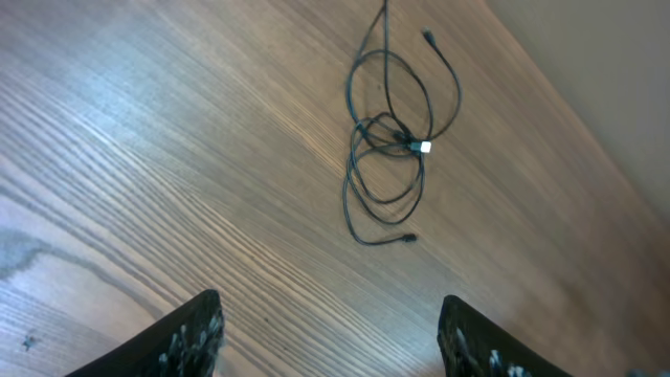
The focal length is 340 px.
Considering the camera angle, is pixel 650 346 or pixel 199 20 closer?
pixel 199 20

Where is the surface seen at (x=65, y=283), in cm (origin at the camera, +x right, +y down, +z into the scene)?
(-24.8, 8.6, 30.8)

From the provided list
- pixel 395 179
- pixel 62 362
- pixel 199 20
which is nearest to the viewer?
pixel 62 362

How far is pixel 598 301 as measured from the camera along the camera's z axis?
610 mm

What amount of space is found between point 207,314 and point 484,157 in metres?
0.509

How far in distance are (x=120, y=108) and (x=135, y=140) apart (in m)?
0.034

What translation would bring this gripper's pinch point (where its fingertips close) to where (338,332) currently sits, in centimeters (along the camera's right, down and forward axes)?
(0.4, 13.9, 31.4)

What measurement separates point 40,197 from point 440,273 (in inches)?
18.09

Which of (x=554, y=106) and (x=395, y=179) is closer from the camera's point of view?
(x=395, y=179)

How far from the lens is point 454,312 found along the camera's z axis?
0.278 ft

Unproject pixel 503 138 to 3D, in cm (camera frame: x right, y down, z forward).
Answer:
(26.4, -8.0, 53.4)

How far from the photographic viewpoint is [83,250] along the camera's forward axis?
31.4cm

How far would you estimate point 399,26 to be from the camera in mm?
467

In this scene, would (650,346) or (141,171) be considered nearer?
(141,171)

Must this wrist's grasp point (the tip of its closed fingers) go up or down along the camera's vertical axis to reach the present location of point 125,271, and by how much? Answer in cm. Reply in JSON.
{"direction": "down", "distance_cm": 4.6}

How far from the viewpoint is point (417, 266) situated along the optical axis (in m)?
0.459

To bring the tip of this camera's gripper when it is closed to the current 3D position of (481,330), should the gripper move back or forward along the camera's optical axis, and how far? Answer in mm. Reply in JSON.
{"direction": "back", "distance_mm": 24}

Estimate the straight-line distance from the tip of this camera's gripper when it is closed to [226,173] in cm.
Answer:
30.1

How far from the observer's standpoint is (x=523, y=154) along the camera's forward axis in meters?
0.552

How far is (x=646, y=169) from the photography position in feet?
2.090

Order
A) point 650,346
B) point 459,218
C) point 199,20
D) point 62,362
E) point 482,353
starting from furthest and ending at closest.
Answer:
1. point 650,346
2. point 459,218
3. point 199,20
4. point 62,362
5. point 482,353

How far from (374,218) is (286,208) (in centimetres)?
11.6

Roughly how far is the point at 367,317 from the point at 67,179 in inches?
13.95

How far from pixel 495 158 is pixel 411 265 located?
22.1cm

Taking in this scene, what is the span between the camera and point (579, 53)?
534 mm

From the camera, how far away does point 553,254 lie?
0.568 meters

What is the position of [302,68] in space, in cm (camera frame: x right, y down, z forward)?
(-4.1, -14.5, 40.8)
